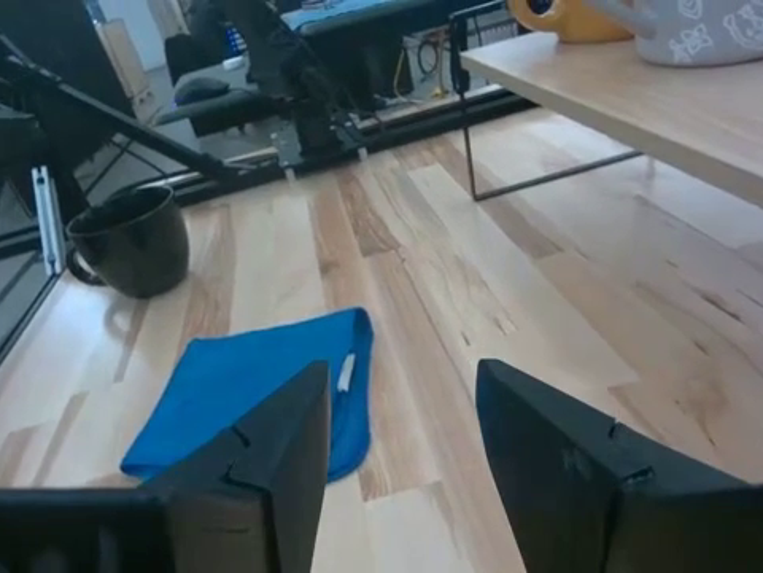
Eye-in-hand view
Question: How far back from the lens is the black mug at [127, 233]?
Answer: Around 19.0 inches.

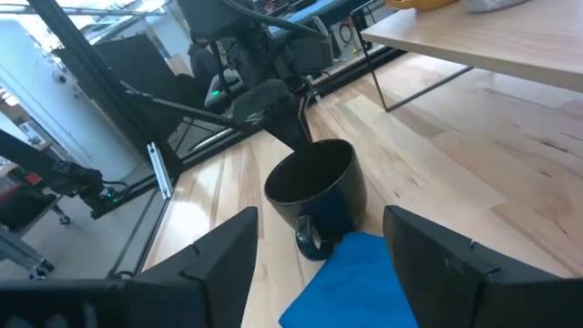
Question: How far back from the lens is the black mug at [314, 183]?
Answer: Around 15.2 inches.

